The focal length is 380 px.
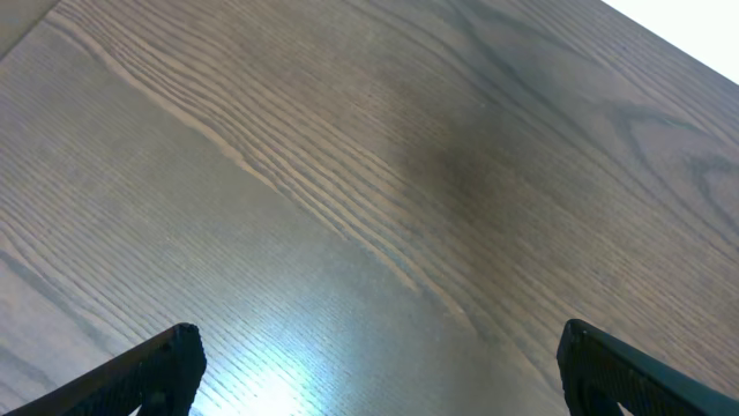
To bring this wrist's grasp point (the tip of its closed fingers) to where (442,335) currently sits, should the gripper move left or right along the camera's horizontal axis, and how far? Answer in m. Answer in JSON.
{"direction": "right", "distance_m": 0.062}

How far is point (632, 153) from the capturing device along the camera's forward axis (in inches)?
14.01

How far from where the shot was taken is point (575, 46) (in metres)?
0.37

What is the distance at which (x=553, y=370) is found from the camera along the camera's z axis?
322 mm

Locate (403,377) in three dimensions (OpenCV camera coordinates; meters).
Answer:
(0.027, 0.142, 0.316)

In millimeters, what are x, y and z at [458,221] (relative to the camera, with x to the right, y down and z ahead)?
(79, 11, 339)

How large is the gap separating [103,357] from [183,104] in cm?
22.8

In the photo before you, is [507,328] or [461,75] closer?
[507,328]

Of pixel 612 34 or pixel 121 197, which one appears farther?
pixel 612 34

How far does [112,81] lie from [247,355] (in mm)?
281

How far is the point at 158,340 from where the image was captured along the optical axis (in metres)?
0.08

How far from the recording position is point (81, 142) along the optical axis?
33.6 centimetres

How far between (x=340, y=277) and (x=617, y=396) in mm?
264

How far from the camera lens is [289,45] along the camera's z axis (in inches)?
14.17

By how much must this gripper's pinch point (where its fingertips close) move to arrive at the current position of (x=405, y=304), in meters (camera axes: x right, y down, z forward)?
(0.030, 0.049, 0.230)

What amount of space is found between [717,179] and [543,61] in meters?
0.20

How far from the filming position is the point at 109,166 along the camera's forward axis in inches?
13.13

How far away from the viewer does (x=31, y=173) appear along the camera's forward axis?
32.9cm

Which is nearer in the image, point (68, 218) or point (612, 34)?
point (68, 218)

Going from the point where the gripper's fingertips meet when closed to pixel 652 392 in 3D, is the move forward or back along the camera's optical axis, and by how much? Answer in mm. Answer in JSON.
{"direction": "back", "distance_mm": 30}

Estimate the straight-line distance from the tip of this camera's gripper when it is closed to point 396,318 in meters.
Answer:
0.24

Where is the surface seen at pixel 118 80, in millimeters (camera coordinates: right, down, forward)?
(-237, -120, 347)

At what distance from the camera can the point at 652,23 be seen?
1.225 ft

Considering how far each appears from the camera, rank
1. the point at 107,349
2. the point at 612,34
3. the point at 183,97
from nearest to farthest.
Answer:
the point at 107,349 → the point at 183,97 → the point at 612,34

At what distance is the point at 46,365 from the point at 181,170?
19.1 centimetres

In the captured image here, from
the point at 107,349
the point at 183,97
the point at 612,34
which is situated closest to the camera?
the point at 107,349

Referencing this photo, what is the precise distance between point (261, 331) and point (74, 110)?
266 millimetres
